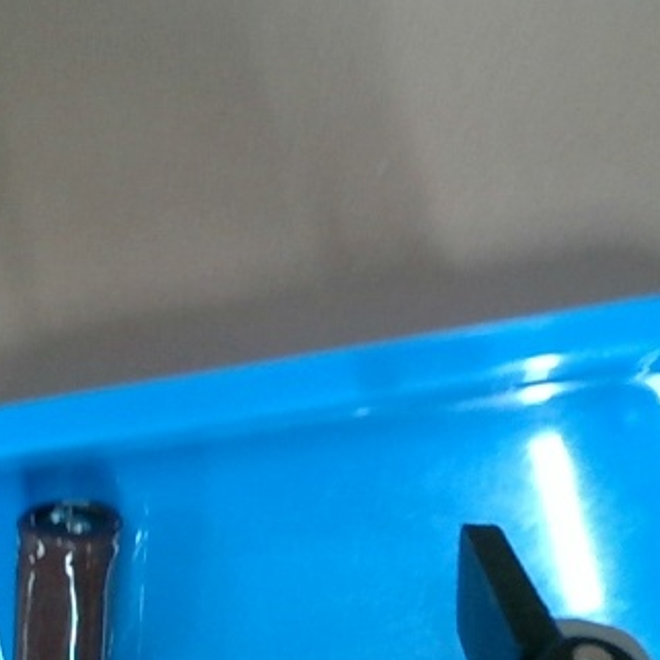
Which side of the dark brown capacitor is the tray at <597, 445> on in the image, left or right?

right

As seen in the frame, should the tray at <597, 445> be carried up or down to reach the dark brown capacitor?

down

